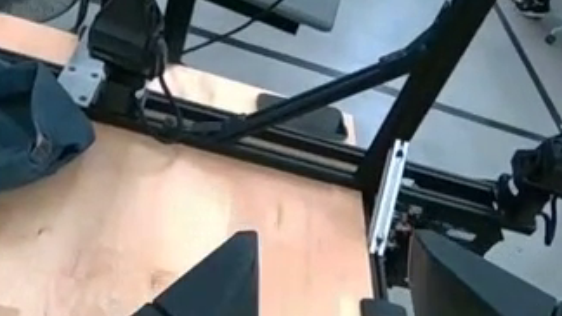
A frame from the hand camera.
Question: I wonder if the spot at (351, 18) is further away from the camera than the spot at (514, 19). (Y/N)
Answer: N

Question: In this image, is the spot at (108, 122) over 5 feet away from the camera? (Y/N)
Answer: N

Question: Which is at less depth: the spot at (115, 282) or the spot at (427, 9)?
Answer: The spot at (115, 282) is in front.

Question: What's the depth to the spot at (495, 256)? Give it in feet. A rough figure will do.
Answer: It's about 7 feet away.

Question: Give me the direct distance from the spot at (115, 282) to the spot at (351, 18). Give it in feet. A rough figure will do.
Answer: Around 9 feet.

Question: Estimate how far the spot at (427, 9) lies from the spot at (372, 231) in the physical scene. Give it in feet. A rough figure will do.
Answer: Roughly 10 feet in a straight line.

